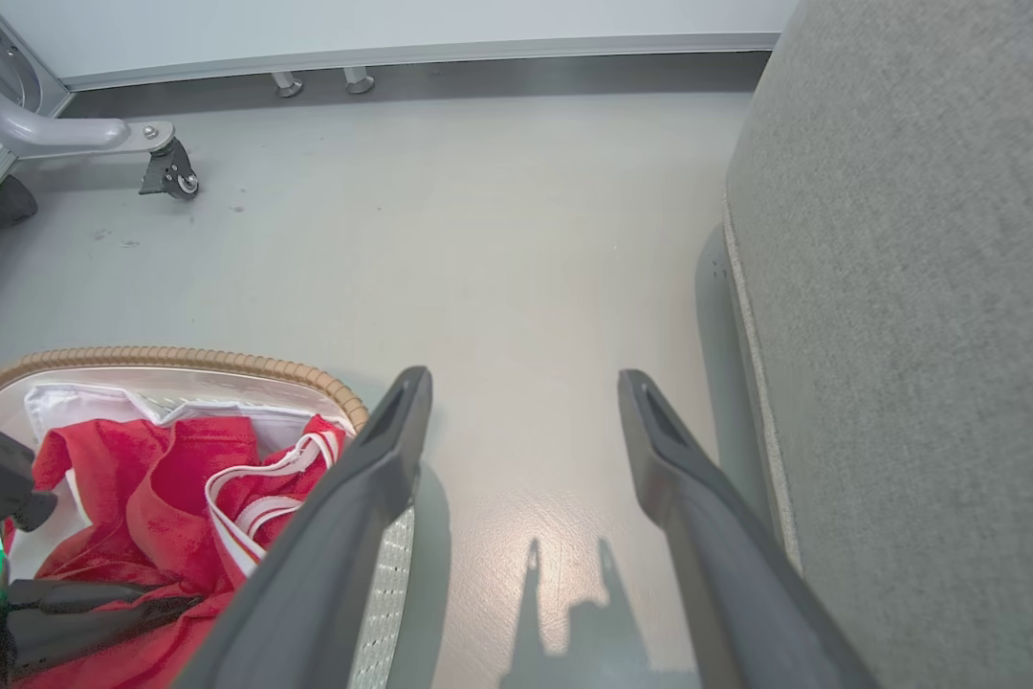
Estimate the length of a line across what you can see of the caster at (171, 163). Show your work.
Actual span ~ 6.2 cm
Edges: (168, 194), (175, 140)
Span in the image = sqrt((175 - 168)**2 + (194 - 140)**2) = 54 px
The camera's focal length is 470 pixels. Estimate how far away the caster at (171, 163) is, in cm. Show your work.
Distance from the camera = focal length * actual span / span in the image = 470 * 6.2 / 54 = 54.0 cm
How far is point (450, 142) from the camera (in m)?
0.56
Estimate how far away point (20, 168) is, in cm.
63.0
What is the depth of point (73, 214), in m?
0.57
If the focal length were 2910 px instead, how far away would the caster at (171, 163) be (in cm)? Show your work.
Distance from the camera = focal length * actual span / span in the image = 2910 * 6.2 / 54 = 334.1 cm
